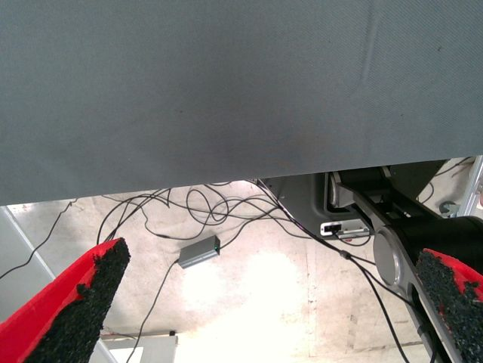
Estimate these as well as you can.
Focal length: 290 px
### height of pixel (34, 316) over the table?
Relative to the table, the height of pixel (34, 316) is 164 mm.

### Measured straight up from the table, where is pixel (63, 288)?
Relative to the table, the height of pixel (63, 288) is 156 mm.

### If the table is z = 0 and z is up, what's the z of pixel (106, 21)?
Pixel (106, 21) is 0 mm above the table.

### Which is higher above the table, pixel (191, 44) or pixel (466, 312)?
The one that's higher is pixel (466, 312).

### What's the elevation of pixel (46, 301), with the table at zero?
Measured up from the table, pixel (46, 301) is at 161 mm.

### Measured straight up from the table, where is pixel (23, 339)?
Relative to the table, the height of pixel (23, 339) is 168 mm.

